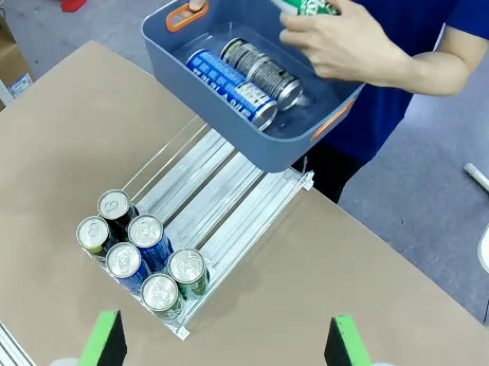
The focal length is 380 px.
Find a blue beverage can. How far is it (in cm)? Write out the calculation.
Position in the image: (127, 268)
Edge pixels: (117, 280), (141, 256)
Apparent size = sqrt((141 - 117)^2 + (280 - 256)^2) = 34 px
Physical size ≈ 4.8 cm
Distance = focal length * physical size / apparent size = 380 * 4.8 / 34 = 53.6 cm
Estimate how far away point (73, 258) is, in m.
0.673
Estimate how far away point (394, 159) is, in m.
1.792
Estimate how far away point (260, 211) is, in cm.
69.8
